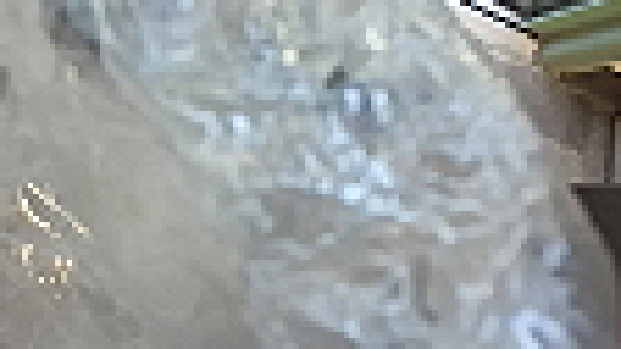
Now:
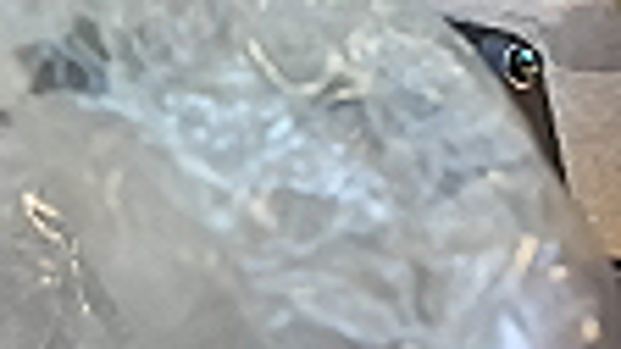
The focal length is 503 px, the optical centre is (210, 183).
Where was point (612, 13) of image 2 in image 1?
[540, 81]
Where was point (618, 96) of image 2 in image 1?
hidden
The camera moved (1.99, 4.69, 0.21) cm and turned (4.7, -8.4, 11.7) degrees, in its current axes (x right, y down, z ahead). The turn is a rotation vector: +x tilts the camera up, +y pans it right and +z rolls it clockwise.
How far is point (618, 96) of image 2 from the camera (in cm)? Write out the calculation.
Match in image 1: hidden, so can't triangulate
Estimated depth: about 108.0 cm
